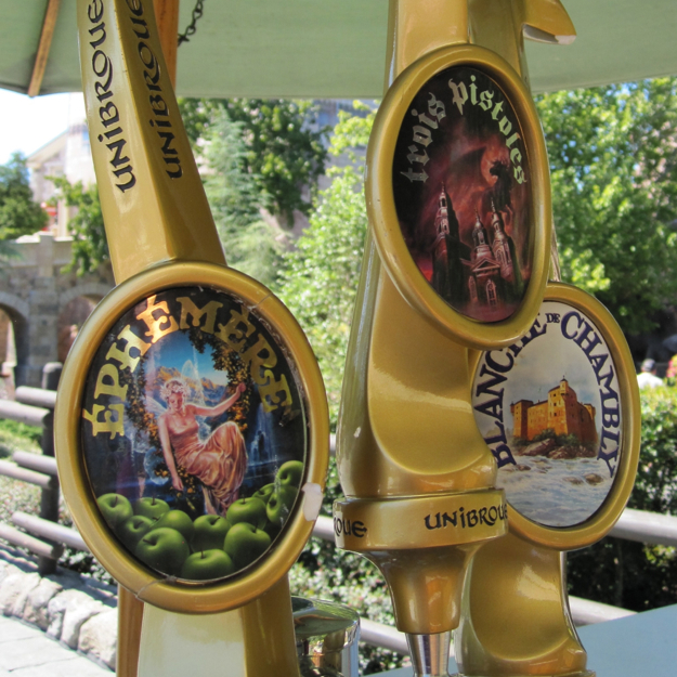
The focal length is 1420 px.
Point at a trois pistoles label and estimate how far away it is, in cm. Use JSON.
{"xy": [466, 192], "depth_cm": 46.8}
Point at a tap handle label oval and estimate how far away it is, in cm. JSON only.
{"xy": [193, 434], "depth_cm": 43.9}
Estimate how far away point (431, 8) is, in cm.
48.7
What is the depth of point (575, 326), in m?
0.529
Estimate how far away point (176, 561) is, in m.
0.433
